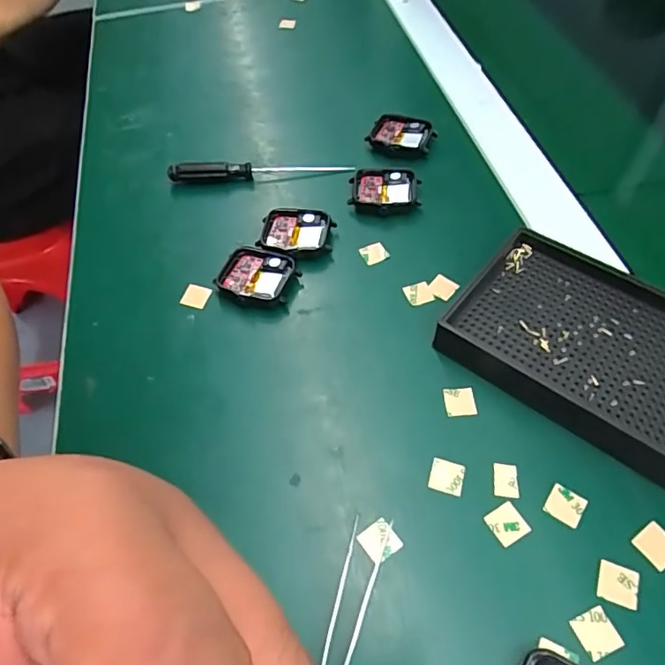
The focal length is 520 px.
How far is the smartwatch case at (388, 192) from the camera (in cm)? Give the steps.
Opposite edges: (347, 203), (420, 203)
True span: about 5.0 cm
Span in the image = 420 - 347 = 73 px
Depth = focal length * true span / span in the image = 520 * 5.0 / 73 = 35.6 cm
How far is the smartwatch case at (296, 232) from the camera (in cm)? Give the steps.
Opposite edges: (263, 221), (336, 227)
True span: about 4.8 cm
Span in the image = sqrt((336 - 263)^2 + (227 - 221)^2) = 73 px
Depth = focal length * true span / span in the image = 520 * 4.8 / 73 = 34.2 cm
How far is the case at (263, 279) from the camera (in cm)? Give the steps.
Opposite edges: (216, 276), (301, 275)
True span: about 5.2 cm
Span in the image = sqrt((301 - 216)^2 + (276 - 275)^2) = 85 px
Depth = focal length * true span / span in the image = 520 * 5.2 / 85 = 31.8 cm
